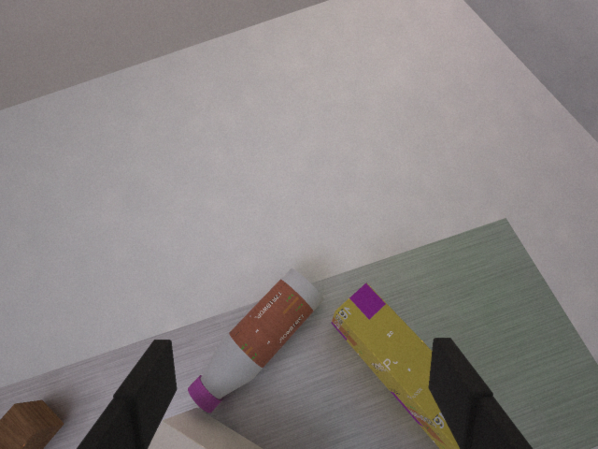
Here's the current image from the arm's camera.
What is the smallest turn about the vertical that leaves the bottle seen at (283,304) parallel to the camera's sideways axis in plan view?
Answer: 47 degrees
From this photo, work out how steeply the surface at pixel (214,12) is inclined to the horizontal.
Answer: 90 degrees
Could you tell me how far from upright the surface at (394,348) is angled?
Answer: 90 degrees
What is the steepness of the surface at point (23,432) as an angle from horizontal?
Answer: 0 degrees
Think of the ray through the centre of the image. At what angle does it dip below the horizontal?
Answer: 68 degrees
